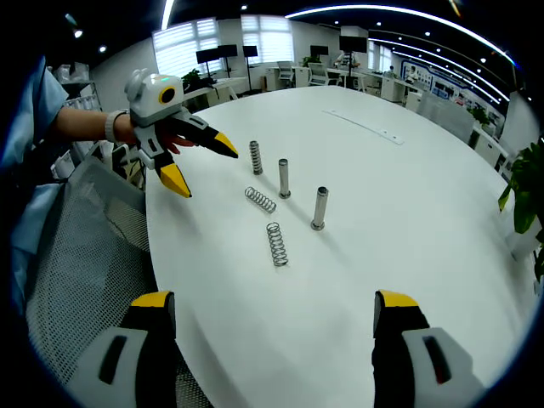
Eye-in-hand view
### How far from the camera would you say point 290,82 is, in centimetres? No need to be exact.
around 332 centimetres

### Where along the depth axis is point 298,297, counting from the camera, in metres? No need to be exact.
around 0.17 metres

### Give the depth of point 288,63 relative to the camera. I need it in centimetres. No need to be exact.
around 306 centimetres

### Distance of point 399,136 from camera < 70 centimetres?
yes

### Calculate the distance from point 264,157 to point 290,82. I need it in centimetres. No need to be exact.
around 412 centimetres

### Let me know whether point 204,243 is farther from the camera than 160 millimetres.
yes

